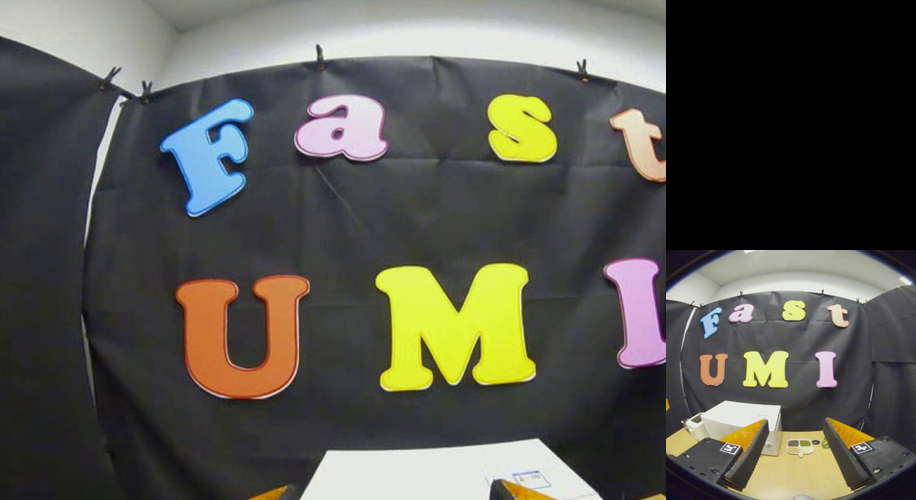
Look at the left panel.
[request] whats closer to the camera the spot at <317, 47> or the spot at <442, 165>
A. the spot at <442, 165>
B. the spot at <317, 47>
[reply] A
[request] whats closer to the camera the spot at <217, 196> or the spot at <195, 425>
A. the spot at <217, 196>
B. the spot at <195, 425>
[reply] B
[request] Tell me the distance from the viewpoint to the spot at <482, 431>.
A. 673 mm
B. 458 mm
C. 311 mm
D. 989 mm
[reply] A
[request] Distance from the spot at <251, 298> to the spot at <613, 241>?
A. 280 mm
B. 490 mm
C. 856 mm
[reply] C
